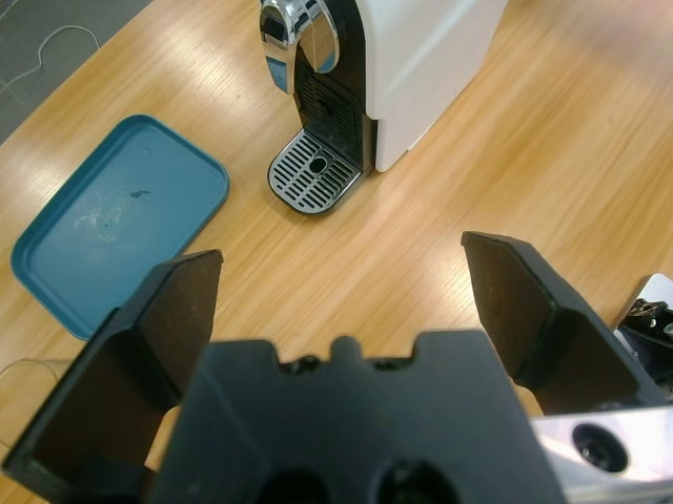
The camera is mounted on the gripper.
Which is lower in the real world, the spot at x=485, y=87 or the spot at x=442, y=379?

The spot at x=485, y=87.

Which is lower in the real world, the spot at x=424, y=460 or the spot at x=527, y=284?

The spot at x=527, y=284.

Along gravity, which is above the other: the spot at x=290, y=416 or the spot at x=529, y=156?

The spot at x=290, y=416.

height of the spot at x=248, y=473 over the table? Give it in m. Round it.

0.28 metres.

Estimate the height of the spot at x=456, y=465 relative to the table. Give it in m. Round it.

0.28 metres.

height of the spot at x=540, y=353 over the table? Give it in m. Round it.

0.24 metres.

